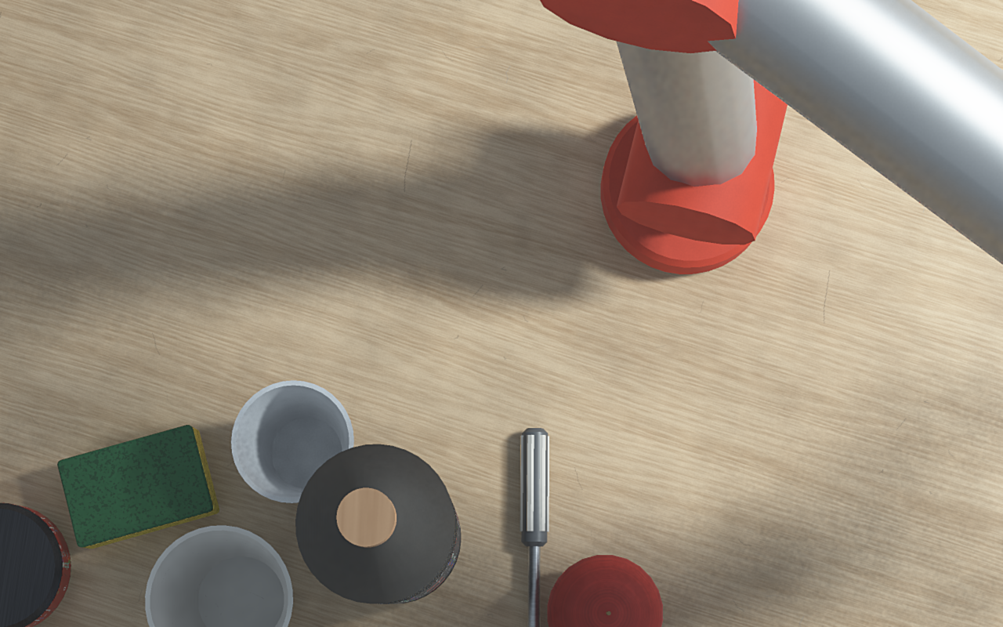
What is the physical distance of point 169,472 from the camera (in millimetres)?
1280

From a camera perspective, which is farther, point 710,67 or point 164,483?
point 164,483

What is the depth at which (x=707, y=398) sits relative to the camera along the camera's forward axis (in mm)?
1326

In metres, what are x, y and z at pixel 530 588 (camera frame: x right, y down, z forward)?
(0.019, 0.182, 1.294)

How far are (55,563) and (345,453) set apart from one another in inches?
11.48

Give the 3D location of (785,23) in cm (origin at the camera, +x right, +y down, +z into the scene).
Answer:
(12.0, -12.2, 82.4)

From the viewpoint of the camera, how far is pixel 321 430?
131.7cm

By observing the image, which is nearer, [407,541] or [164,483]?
[407,541]

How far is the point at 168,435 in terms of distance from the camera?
1.284m

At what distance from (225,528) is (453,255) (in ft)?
0.849

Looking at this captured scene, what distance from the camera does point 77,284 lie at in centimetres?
133.5

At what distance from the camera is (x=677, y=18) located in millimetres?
826

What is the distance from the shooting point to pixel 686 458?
132.0 centimetres

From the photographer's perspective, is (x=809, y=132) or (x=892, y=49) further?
(x=809, y=132)

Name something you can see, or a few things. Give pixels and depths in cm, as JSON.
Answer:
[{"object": "screwdriver", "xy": [534, 510], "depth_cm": 129.6}, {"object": "cup", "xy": [288, 437], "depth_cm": 131.6}]

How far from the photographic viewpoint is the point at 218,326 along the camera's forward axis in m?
1.331

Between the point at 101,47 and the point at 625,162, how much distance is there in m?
0.374

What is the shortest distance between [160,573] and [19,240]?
0.905ft
